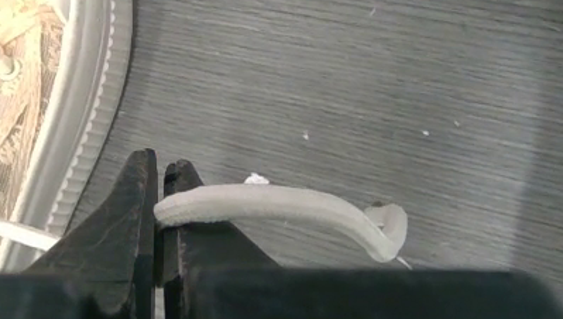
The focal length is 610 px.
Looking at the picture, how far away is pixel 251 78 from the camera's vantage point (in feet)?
0.82

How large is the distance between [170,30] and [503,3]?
0.427ft

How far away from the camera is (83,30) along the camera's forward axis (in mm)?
217

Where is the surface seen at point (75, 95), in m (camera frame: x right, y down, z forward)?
(-0.077, -0.024, 0.220)

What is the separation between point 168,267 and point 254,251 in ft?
0.04

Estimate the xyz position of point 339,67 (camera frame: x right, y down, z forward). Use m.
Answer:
(0.022, -0.037, 0.247)

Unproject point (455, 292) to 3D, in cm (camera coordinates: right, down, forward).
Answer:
(1.0, 0.7, 3.8)

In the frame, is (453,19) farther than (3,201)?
Yes

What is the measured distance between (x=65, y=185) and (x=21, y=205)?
2.5 centimetres

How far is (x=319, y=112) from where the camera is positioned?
24.7 centimetres

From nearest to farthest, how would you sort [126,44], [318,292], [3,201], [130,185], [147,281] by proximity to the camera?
[318,292] → [147,281] → [130,185] → [3,201] → [126,44]

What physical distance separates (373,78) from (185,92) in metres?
0.07

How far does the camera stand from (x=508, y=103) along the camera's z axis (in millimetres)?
243

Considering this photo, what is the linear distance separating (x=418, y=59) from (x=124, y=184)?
0.15 m

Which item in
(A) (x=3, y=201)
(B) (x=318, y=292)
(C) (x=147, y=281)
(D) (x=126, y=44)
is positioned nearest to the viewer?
(B) (x=318, y=292)

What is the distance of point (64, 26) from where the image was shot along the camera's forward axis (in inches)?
8.36

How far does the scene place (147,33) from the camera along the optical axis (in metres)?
0.25

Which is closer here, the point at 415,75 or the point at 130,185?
the point at 130,185

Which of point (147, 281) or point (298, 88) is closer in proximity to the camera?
point (147, 281)

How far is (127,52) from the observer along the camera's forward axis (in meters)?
0.25

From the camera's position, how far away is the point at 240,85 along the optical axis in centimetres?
24.9

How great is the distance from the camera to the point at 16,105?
0.681ft

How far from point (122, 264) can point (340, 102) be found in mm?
174
